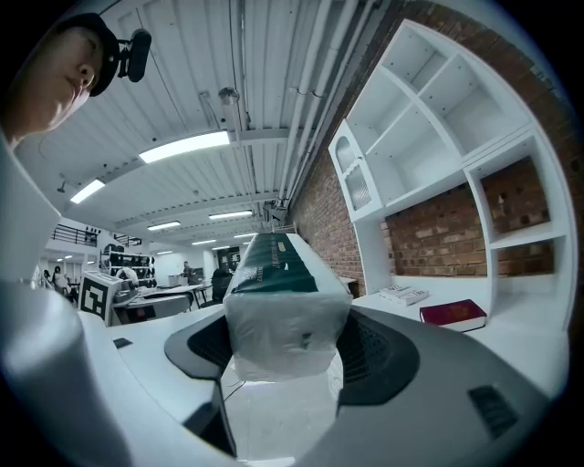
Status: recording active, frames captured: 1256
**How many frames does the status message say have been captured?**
The status message says 1256 frames have been captured.

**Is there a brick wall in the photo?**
Yes, there is a brick wall on the right side.

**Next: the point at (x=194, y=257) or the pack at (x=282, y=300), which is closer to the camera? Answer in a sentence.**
The pack at (x=282, y=300) sits closer.

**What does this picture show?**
It is a wide-angle view of a gripper holding a wrapped package in a large room, with white shelving against a brick wall on the right and a person in a dark cap at the upper left.

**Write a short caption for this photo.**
A gripper holds a green and white plastic-wrapped package beside a white shelf unit.

